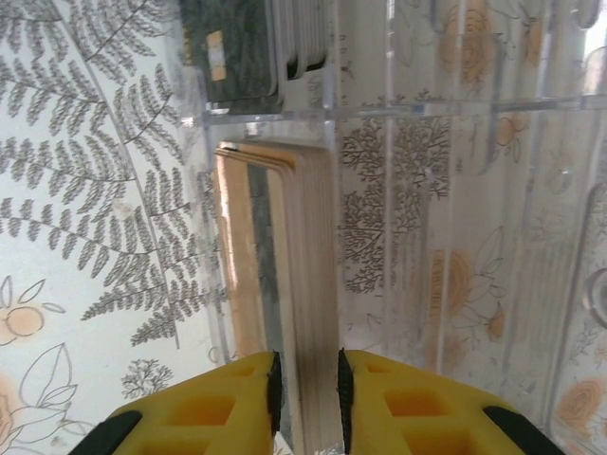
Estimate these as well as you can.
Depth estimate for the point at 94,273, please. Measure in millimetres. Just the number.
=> 123
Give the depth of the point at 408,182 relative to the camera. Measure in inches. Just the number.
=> 6.1
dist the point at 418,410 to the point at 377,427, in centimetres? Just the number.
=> 1.8
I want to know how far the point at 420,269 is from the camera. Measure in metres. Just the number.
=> 0.171
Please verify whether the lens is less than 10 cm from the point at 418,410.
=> Yes.
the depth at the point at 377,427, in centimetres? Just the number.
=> 5.8
